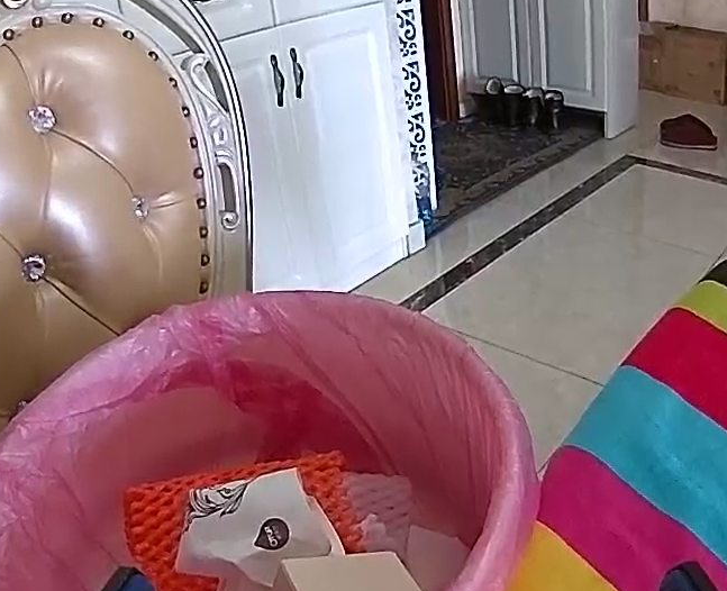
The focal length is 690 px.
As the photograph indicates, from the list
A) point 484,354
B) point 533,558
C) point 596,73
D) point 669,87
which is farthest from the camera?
point 669,87

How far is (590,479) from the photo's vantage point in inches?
11.02

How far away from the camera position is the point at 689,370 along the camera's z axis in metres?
0.337

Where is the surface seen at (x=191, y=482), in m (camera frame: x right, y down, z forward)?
(-0.090, 0.095, 0.342)

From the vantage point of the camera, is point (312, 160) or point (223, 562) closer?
point (223, 562)

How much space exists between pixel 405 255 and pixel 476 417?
75.32 inches

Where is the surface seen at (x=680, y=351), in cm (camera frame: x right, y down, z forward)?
(17.3, 2.7, 35.1)

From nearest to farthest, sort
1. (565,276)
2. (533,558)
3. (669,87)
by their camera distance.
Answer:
(533,558)
(565,276)
(669,87)

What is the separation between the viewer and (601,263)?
2026mm

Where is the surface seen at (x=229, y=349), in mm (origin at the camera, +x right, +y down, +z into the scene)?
(-73, 29, 373)

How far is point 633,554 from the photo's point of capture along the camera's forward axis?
0.240 metres

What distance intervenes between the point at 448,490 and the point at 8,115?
46.4 cm

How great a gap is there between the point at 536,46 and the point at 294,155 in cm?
188.3

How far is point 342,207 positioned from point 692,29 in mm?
2868

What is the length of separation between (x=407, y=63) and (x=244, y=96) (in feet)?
2.024

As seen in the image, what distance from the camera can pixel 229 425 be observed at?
397mm

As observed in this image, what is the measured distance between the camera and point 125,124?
60.1 cm

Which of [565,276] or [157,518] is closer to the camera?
[157,518]

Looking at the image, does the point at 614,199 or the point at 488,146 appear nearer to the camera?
the point at 614,199

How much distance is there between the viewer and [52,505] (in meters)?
0.309

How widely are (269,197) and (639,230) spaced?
1260 millimetres

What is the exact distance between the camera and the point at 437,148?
3.066 m

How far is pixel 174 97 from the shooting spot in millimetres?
648
